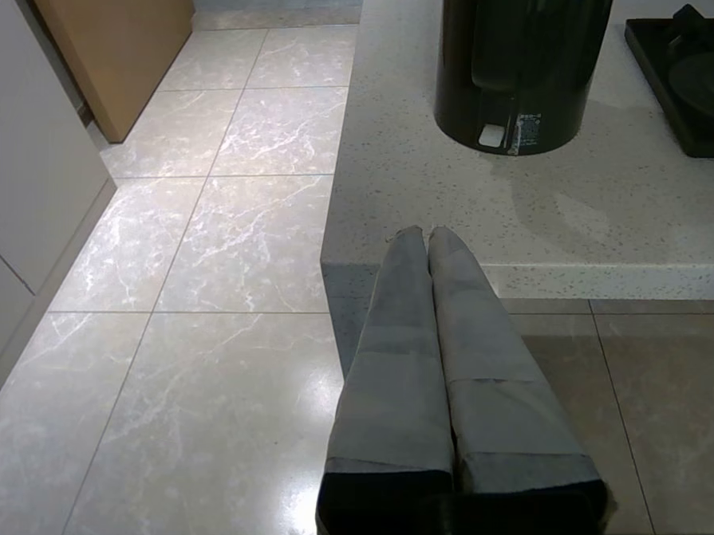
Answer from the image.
- Depth-wise, pixel (27, 304) or pixel (530, 63): which comes first?
- pixel (530, 63)
- Compare the depth of pixel (298, 287) and the kettle at (525, 59). Which is farther?
- pixel (298, 287)
- How far off is pixel (221, 68) from whoever took this picture?
- 2.55 m
